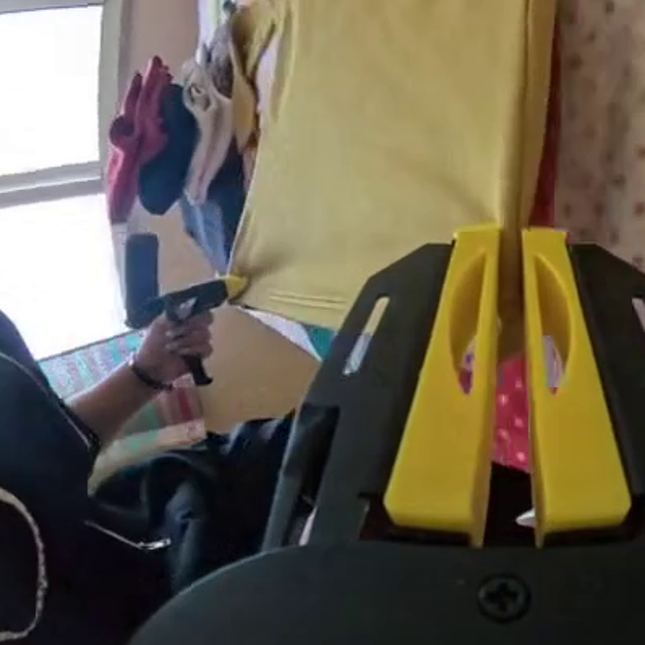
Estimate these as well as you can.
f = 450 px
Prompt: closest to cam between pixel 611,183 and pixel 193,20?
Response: pixel 611,183

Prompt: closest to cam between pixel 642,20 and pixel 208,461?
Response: pixel 642,20

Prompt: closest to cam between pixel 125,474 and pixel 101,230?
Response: pixel 125,474

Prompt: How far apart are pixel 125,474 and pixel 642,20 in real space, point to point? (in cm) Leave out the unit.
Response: 66.3

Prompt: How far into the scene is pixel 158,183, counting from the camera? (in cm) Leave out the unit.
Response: 89.2

